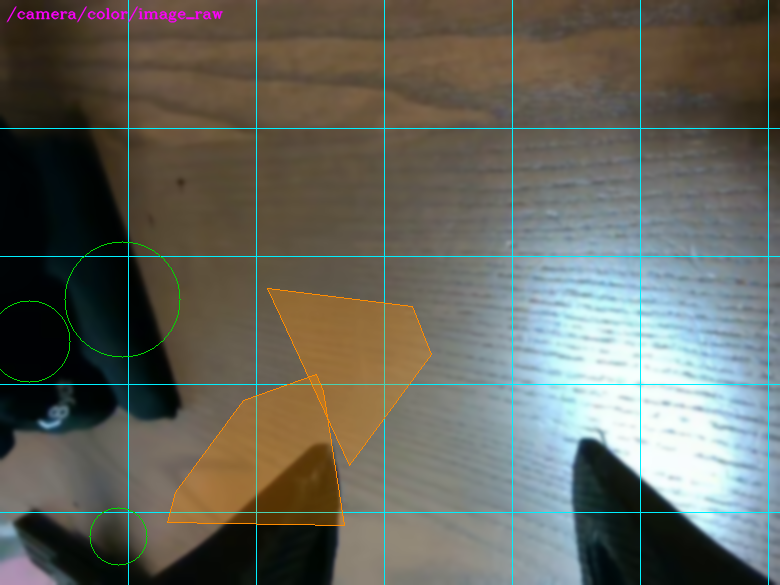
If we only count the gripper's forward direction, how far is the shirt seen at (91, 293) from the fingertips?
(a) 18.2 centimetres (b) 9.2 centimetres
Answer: a
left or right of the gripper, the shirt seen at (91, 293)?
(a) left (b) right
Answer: a
